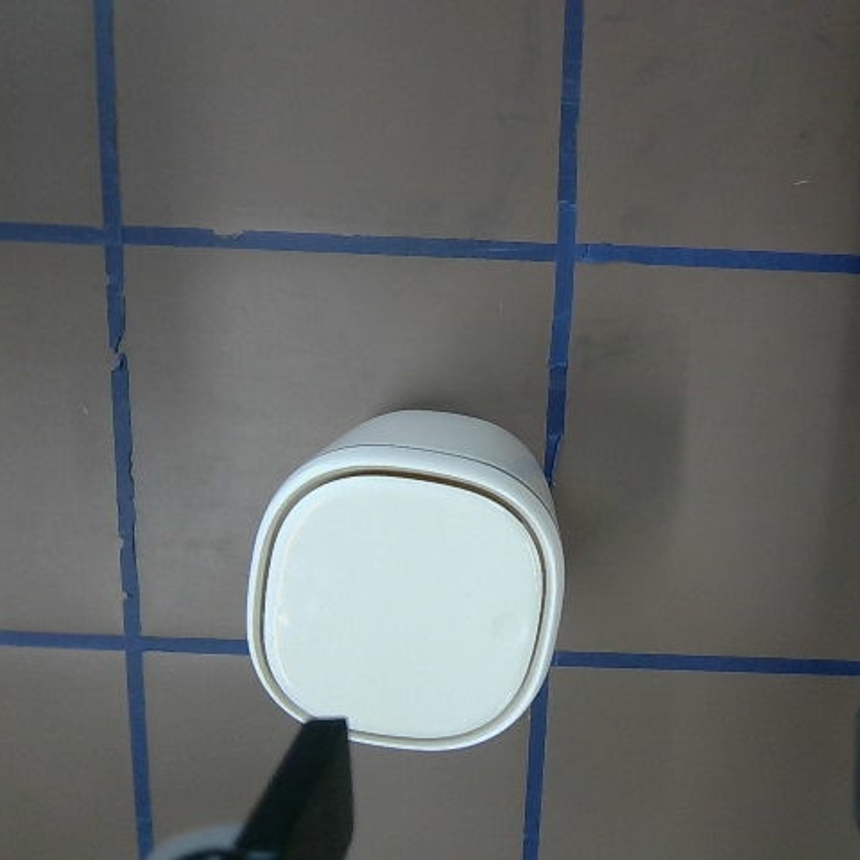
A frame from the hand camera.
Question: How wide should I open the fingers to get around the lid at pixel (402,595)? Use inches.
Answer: I'd put it at 4.5 in.

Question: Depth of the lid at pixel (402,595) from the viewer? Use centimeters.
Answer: Close to 34.3 cm.

